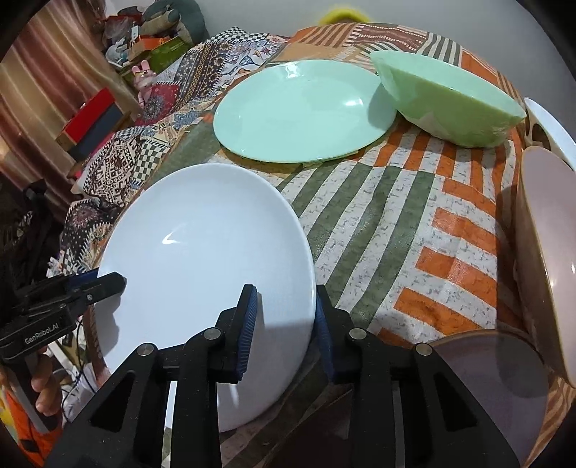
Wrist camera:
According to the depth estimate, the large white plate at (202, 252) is 15.3 cm from the camera.
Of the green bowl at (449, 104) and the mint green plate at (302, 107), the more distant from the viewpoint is the mint green plate.
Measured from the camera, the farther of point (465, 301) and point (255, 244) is point (255, 244).
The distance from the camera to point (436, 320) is 8.5 cm.
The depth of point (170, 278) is 15.4 cm.
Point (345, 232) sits 12.5 cm from the camera.
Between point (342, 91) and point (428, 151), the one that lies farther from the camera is point (342, 91).
